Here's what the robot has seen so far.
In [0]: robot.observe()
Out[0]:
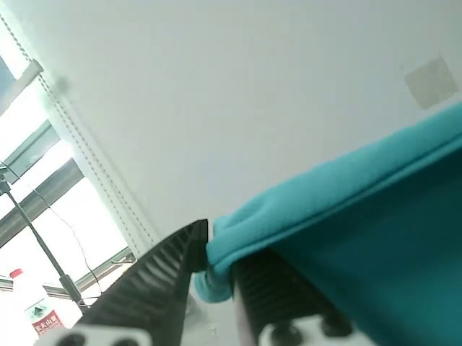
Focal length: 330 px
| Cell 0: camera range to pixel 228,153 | 633 mm |
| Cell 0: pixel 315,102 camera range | 585 mm |
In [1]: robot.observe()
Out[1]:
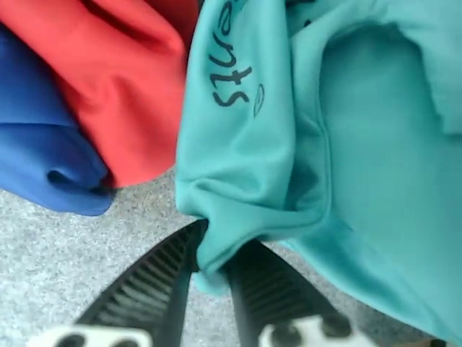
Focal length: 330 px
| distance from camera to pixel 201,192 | 124 mm |
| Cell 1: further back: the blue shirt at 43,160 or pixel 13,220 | Pixel 13,220 |
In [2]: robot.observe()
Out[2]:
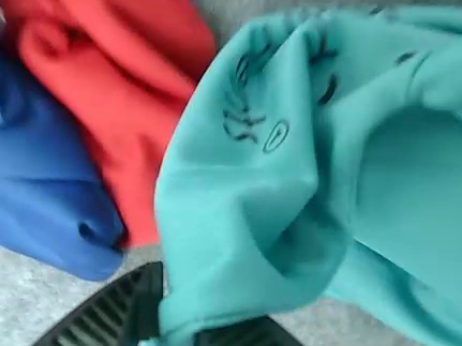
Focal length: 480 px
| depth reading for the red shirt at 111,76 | 165 mm |
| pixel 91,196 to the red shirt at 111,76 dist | 45 mm |
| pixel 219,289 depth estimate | 111 mm |
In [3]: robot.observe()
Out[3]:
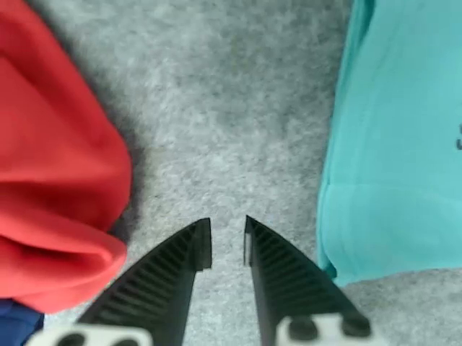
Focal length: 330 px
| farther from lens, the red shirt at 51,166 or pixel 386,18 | Pixel 386,18 |
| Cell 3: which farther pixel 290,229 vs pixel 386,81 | Pixel 290,229 |
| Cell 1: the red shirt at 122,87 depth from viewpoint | 118 mm |
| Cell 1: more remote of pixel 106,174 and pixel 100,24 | Pixel 106,174 |
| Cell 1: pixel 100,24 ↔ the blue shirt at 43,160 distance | 48 mm |
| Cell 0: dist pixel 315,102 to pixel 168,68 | 298 mm |
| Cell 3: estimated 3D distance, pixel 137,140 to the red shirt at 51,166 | 48 mm |
